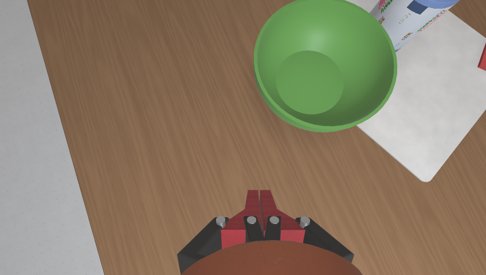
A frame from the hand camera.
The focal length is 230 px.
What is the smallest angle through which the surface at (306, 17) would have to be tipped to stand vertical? ~17 deg
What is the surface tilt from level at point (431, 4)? ~90 deg
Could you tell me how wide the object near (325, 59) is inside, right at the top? ~0.146 m
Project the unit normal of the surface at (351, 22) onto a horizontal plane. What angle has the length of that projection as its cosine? ~11 deg
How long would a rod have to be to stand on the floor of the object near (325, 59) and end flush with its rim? ~0.057 m
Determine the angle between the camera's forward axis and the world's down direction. ~10 deg
